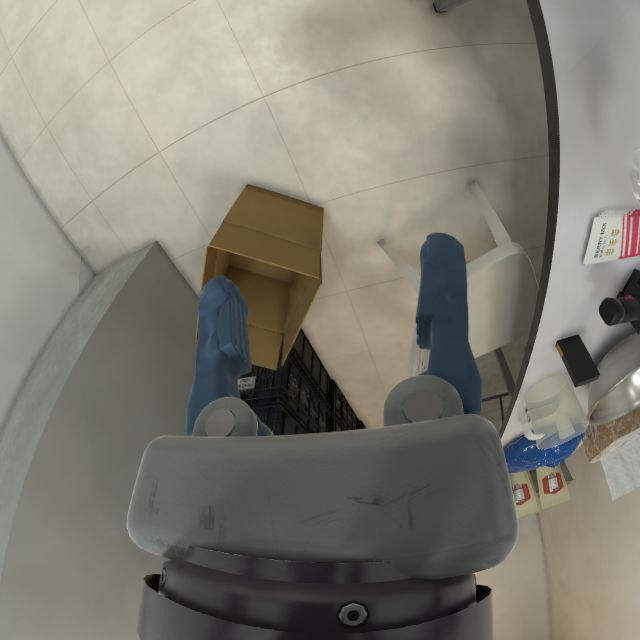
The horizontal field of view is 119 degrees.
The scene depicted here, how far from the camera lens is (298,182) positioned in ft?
3.44

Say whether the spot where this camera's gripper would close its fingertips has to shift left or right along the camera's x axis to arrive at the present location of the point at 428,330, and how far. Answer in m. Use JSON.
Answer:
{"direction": "right", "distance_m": 0.029}

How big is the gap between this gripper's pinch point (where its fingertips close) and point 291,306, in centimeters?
106.0

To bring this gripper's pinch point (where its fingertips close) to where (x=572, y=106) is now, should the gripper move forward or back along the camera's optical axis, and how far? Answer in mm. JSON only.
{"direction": "forward", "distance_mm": 92}

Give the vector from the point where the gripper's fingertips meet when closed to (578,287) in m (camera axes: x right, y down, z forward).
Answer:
(0.450, -0.039, 0.283)

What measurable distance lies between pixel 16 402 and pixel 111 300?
0.63 meters

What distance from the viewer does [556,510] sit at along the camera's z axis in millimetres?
1555

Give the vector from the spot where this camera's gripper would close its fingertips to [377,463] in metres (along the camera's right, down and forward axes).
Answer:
(0.006, 0.040, -0.078)

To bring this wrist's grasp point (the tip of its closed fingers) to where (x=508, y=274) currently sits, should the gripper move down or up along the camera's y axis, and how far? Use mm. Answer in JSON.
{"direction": "up", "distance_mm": 115}

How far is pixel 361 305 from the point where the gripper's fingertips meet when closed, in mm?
1363

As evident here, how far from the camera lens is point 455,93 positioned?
0.77 metres

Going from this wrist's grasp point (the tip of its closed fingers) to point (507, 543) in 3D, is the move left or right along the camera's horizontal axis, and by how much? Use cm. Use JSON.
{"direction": "right", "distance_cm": 2.3}

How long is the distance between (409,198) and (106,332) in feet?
3.93

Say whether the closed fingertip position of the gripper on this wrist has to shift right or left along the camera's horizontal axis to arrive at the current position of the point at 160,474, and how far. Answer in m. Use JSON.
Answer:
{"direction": "left", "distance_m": 0.035}

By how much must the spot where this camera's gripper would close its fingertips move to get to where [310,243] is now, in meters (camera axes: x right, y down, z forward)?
(-0.032, -0.211, 0.785)

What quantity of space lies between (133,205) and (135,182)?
11.2 centimetres

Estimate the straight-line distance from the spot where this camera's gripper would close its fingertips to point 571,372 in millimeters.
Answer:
595

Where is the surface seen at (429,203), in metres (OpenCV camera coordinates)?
(0.421, -0.448, 1.077)

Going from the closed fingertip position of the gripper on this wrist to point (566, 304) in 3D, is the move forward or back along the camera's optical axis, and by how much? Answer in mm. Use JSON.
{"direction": "forward", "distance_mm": 312}

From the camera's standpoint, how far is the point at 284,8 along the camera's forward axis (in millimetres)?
593
